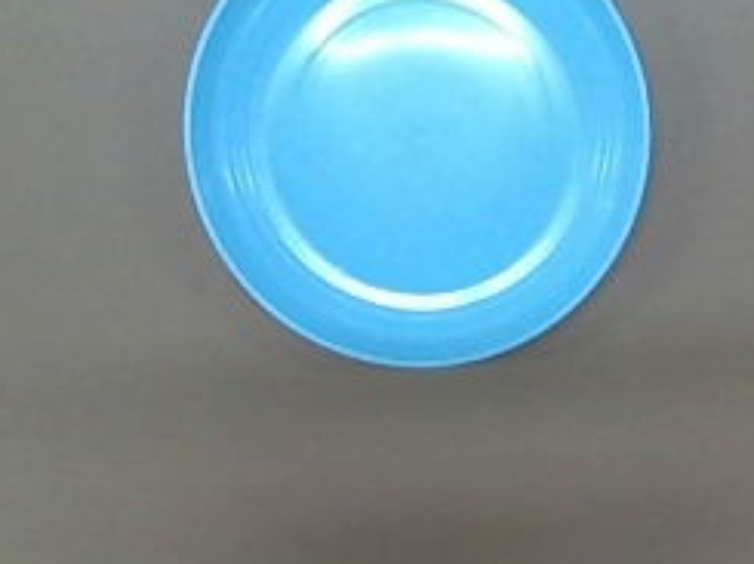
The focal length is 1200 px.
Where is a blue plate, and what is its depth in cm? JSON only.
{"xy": [417, 90], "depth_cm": 51.8}
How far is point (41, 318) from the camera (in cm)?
54.7
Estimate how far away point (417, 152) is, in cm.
52.4
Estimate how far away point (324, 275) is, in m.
0.533
